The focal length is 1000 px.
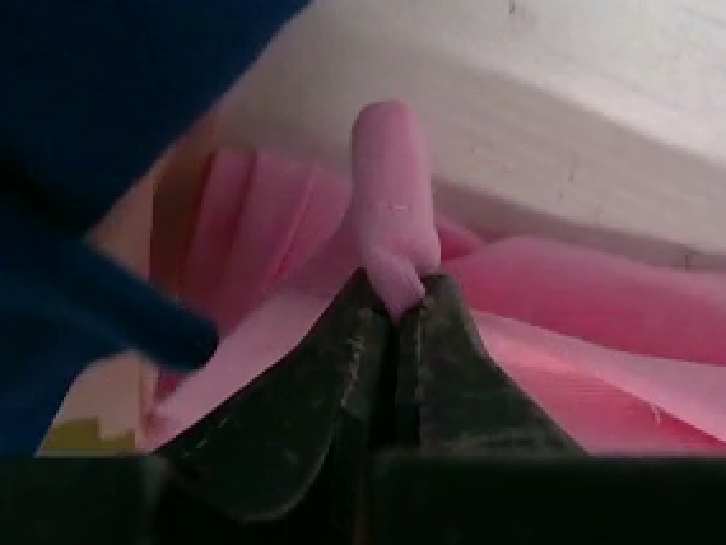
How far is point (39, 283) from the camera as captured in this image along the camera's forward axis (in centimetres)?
12.0

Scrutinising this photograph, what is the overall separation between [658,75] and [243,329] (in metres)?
0.091

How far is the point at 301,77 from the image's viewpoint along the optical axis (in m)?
0.187

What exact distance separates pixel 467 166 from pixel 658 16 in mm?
46

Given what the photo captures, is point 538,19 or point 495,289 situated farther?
point 495,289

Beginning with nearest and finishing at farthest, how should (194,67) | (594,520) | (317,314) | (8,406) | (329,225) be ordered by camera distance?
(594,520) < (194,67) < (8,406) < (317,314) < (329,225)

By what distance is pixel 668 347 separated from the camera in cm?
20.8

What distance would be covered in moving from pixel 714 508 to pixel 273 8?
9.0 centimetres

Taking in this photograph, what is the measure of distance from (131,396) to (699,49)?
0.126m

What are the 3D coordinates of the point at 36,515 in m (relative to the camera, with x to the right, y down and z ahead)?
(-0.011, 0.008, 0.036)

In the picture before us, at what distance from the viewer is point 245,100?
0.619ft

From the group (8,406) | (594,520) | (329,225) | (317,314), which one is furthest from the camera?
(329,225)

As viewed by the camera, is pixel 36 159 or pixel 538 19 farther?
pixel 538 19

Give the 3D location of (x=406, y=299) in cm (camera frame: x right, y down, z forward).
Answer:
(0.6, 0.3, 13.1)

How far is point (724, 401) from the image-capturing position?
0.671 feet

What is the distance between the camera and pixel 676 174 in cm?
19.4

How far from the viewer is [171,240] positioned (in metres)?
0.192

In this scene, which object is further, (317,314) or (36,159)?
(317,314)

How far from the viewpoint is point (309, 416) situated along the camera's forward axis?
0.304 ft

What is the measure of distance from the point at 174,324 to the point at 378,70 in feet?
0.254

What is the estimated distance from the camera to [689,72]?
0.184 metres

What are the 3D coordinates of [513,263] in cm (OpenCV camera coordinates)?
(3.0, -0.2, 20.1)

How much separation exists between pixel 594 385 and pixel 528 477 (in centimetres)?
17.4
